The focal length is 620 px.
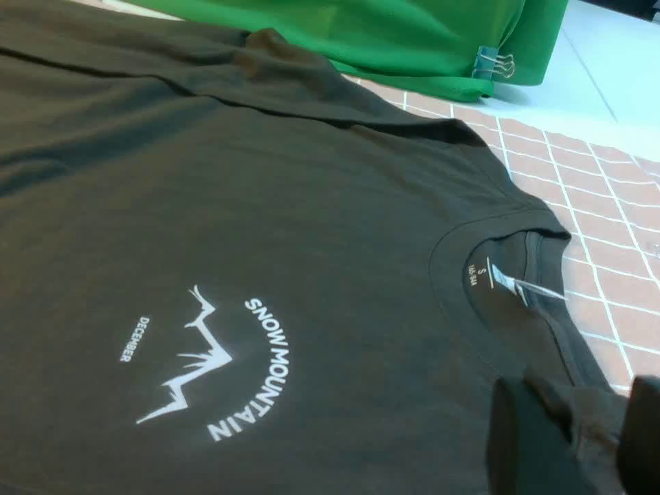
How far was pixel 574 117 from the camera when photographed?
1.965 feet

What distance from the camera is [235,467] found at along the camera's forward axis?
0.248m

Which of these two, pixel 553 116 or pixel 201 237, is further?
pixel 553 116

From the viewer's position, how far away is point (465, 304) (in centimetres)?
36.3

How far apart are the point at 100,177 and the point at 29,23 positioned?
211mm

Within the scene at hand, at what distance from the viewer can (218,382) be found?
0.279 meters

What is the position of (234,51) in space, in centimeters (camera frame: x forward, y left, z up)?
(49.1, 7.5, 15.3)

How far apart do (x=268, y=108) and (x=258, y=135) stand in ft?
0.129

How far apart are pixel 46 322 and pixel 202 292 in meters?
0.074

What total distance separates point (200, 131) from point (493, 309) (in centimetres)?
23.7

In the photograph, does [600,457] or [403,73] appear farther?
[403,73]

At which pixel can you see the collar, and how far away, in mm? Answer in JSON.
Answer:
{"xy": [504, 274], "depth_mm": 395}

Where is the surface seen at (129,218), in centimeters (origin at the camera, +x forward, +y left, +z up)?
(35.3, 11.3, 1.6)

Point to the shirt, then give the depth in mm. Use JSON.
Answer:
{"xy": [174, 207], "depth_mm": 372}

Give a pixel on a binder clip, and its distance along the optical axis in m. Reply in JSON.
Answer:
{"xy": [494, 62], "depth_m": 0.546}

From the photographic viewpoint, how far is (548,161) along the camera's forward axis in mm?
511

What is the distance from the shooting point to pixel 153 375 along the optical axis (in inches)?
10.81

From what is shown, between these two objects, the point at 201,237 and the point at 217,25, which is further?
the point at 217,25

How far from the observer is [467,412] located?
11.72 inches

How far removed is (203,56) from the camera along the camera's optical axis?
1.622 ft
